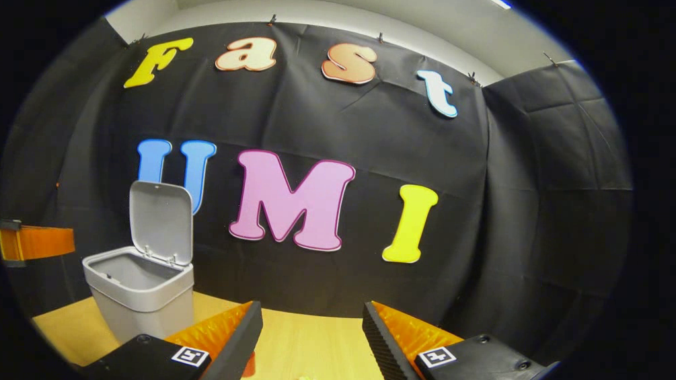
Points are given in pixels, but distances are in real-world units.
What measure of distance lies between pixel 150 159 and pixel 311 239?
0.687 metres

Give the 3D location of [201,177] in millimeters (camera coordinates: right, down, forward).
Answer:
(-446, -59, 610)

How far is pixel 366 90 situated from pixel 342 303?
0.950 metres

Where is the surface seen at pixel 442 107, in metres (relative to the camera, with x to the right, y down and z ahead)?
(0.492, -0.438, 0.842)

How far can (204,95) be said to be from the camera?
0.606 metres

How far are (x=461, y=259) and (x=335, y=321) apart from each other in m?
0.643

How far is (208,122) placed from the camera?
613mm

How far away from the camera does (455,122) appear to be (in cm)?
84.9

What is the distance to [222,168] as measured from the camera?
24.75 inches

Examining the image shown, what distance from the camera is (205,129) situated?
0.610 metres

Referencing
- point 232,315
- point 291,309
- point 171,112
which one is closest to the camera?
point 232,315

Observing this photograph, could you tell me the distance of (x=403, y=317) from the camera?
10.6cm

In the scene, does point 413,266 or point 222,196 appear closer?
point 222,196

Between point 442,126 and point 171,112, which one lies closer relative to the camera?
point 171,112

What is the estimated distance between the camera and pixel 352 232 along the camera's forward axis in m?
0.717

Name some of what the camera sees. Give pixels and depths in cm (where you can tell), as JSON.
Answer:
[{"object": "bench", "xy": [338, 346], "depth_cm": 53.3}, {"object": "bin", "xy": [143, 296], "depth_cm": 20.7}, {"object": "can", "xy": [250, 364]}]

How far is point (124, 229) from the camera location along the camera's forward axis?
52.3cm

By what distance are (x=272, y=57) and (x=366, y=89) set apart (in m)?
0.401
